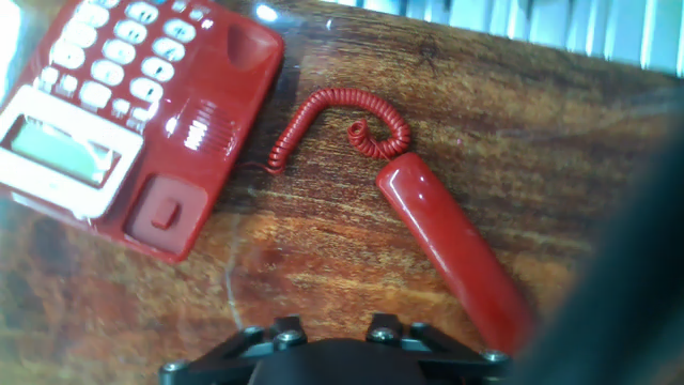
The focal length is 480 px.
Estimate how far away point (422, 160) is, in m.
0.413
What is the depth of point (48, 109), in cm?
34.6
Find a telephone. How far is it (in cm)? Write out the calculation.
Position in the image: (131, 106)
Endpoints: (28, 62), (236, 158)
Size in pixels = sqrt((236 - 28)^2 + (158 - 62)^2) = 229 px
Real size: about 16.5 cm
Depth = focal length * real size / size in pixels = 480 * 16.5 / 229 = 34.6 cm
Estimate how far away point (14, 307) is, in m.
0.388
